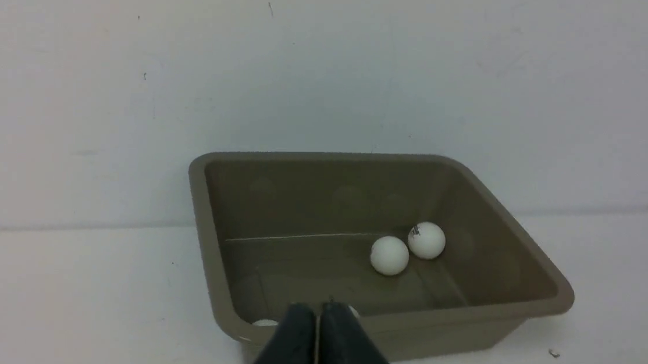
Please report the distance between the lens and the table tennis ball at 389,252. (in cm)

Around 54.8 centimetres.

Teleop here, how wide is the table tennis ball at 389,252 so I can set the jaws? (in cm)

Around 4.0 centimetres.

